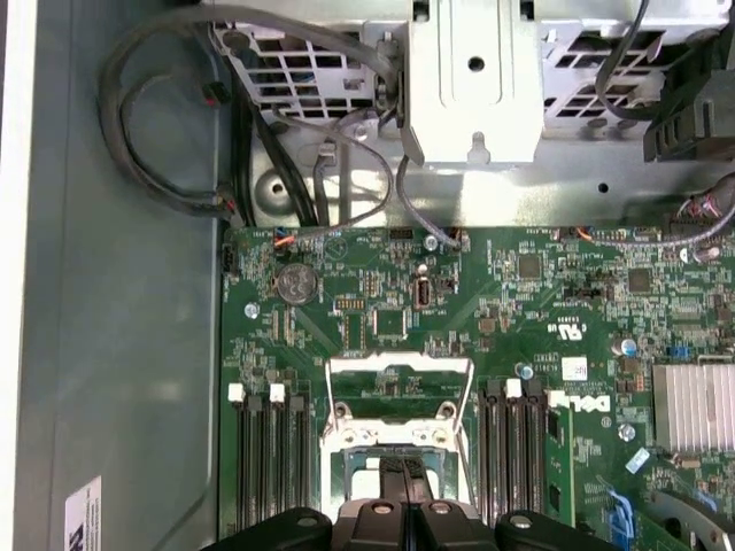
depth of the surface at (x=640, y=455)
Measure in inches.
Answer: 9.2 inches
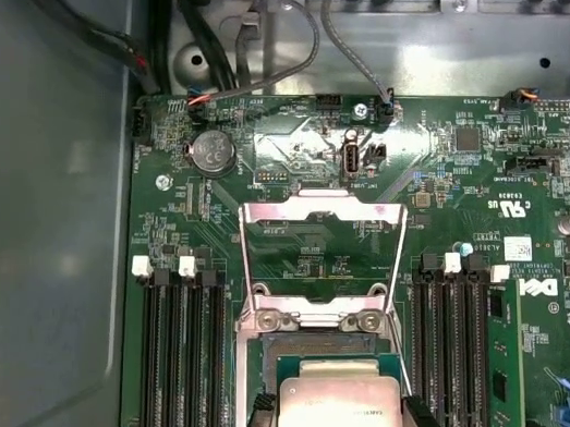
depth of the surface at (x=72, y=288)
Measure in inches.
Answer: 6.5 inches
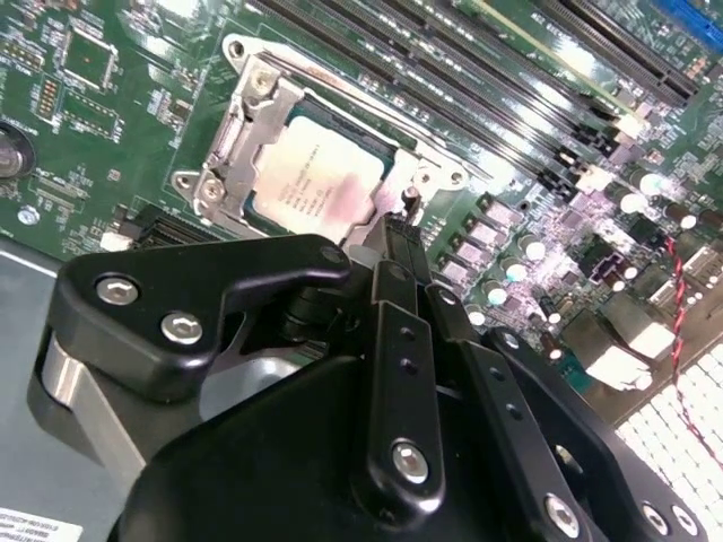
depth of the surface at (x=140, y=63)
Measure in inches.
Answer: 6.2 inches
